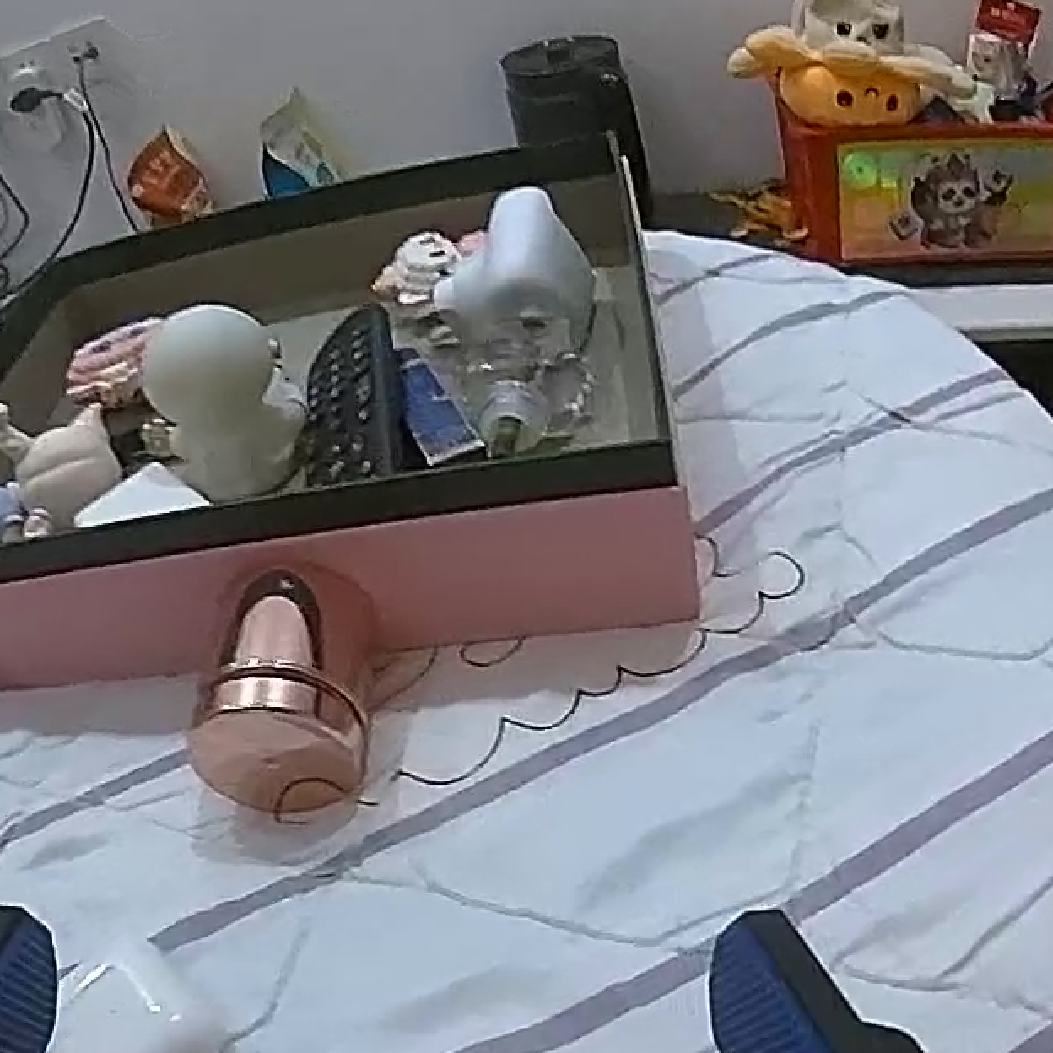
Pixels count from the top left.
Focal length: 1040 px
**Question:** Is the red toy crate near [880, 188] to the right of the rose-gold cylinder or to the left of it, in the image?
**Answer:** right

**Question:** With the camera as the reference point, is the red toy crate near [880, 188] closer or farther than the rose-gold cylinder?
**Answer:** farther

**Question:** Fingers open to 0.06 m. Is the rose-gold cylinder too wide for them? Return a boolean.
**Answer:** false

